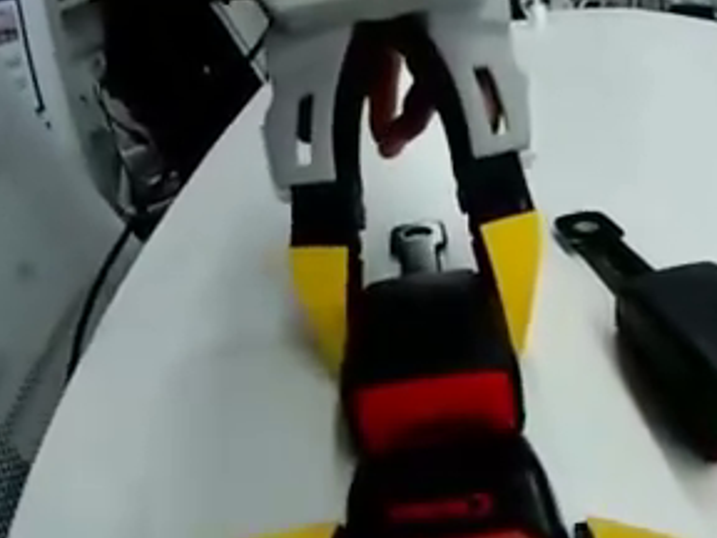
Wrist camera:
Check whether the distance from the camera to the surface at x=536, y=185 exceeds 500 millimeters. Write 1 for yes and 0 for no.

0

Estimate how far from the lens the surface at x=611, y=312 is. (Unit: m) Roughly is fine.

0.19 meters.

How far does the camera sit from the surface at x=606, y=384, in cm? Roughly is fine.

16 centimeters.

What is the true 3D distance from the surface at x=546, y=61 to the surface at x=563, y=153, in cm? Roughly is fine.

40 centimeters.

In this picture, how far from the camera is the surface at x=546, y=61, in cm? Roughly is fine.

66 centimeters.

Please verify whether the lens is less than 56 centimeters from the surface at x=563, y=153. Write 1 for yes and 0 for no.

1

